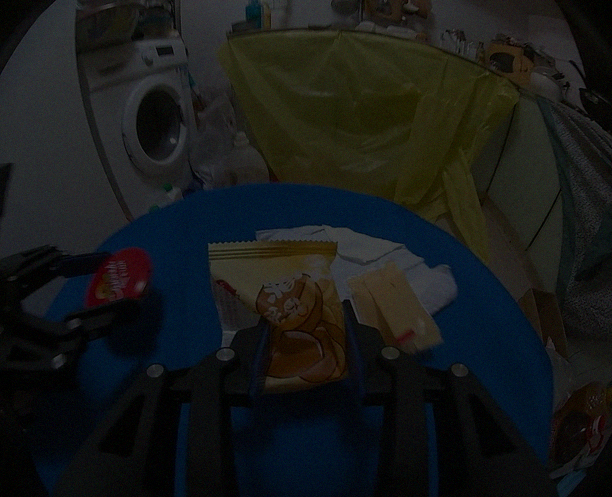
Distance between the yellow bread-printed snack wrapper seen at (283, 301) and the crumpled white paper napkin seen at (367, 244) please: 0.124 metres
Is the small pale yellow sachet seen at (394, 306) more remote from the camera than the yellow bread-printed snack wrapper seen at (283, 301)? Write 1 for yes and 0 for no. 1
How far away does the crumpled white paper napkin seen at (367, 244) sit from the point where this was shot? 0.203 metres
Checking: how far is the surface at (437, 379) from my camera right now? 0.065 metres
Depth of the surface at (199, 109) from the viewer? 0.883 metres
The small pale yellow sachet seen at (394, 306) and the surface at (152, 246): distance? 0.237 metres
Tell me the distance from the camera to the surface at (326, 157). 0.930 metres
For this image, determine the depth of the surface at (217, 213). 0.248 metres
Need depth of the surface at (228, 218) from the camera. 0.242 metres
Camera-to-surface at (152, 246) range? 0.214 metres
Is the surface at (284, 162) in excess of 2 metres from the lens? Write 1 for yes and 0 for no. 0
